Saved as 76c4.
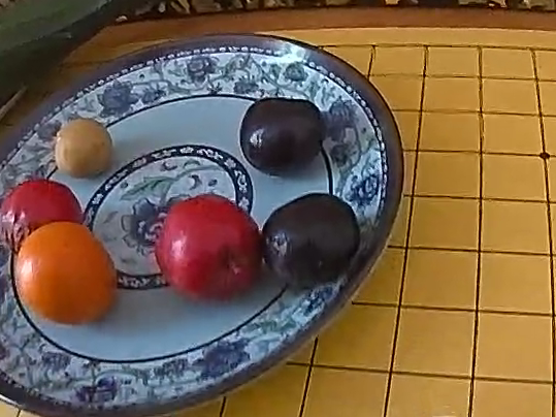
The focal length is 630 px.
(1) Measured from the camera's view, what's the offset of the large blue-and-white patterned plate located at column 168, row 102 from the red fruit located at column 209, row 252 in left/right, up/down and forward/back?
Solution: 1.3 inches to the left, 2.6 inches up, 3.3 inches forward
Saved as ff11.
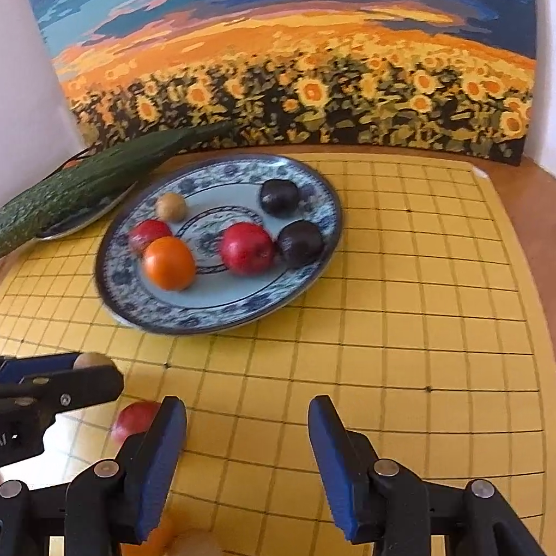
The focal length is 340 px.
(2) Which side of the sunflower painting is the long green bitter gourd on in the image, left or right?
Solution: left
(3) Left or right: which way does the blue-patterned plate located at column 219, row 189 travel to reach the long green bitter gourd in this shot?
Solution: left
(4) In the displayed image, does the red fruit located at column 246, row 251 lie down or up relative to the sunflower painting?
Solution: down
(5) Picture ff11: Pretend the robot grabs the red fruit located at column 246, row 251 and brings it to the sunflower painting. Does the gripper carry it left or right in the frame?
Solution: right
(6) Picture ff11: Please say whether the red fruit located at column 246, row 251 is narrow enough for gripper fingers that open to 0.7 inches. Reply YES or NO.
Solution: NO
